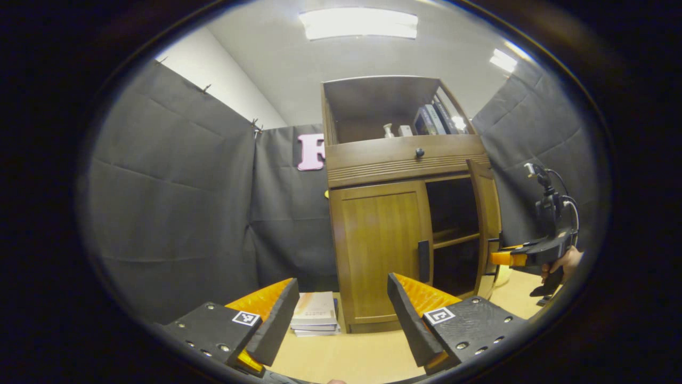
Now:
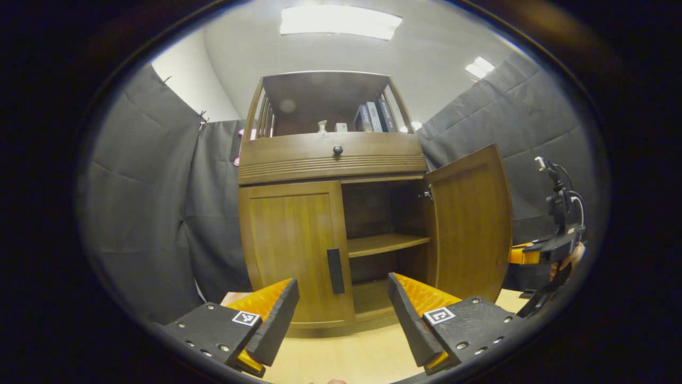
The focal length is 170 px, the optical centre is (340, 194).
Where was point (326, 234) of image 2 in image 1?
[415, 230]
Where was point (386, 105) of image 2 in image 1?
[443, 107]
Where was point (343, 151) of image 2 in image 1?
[424, 153]
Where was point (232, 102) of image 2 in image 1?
[276, 110]
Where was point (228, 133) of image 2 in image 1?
[286, 139]
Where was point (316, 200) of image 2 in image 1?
[404, 199]
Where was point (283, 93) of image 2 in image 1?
[343, 98]
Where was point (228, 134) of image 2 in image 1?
[287, 140]
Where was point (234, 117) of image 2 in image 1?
[283, 123]
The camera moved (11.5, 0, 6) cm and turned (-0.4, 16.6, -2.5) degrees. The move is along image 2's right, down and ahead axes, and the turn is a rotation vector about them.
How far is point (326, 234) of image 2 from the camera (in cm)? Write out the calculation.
Same point in image 1: (415, 230)
Lens distortion: too large to triangulate
Depth ≈ 45.8 cm
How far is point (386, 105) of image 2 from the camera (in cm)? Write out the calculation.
Same point in image 1: (443, 107)
Lens distortion: too large to triangulate
Depth ≈ 74.5 cm
